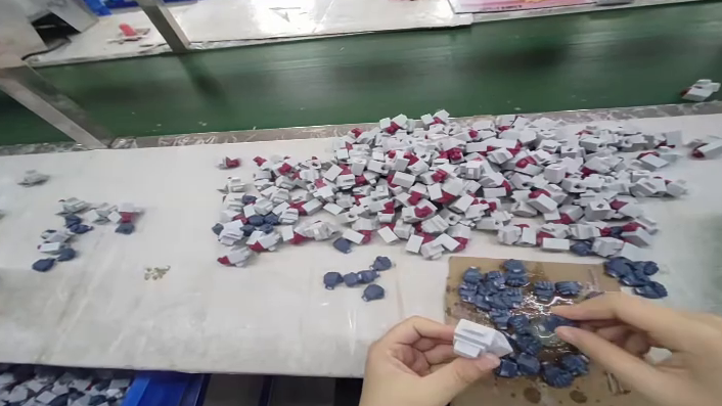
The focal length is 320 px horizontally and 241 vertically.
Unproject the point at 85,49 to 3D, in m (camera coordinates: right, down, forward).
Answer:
(-0.766, -0.566, 0.874)

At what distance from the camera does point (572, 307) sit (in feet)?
0.672

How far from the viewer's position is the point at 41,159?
0.550 m

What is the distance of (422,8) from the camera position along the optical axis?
785mm

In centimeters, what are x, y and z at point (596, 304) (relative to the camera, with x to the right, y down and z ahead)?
(13.8, 8.0, 19.5)

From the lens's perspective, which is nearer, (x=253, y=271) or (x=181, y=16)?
(x=253, y=271)

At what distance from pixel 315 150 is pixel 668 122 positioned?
0.479 meters

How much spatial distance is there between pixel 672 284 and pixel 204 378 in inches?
25.41

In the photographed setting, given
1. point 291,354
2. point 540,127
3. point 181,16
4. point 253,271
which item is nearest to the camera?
point 291,354

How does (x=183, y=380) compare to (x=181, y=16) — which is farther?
(x=181, y=16)

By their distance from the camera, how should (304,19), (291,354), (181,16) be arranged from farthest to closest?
(181,16) → (304,19) → (291,354)

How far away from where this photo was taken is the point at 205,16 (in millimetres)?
911

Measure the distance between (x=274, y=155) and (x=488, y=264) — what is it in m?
0.339

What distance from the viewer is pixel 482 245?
36.4cm

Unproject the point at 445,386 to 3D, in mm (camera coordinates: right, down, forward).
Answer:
(50, 148, 195)

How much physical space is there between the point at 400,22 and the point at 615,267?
0.775 meters

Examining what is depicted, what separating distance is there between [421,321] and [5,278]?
52.8 cm

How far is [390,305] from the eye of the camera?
32.8 cm

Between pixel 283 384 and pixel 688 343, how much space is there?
85.9cm

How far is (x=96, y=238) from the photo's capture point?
425 millimetres

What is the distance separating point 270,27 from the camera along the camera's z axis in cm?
80.6

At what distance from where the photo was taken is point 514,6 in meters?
0.743
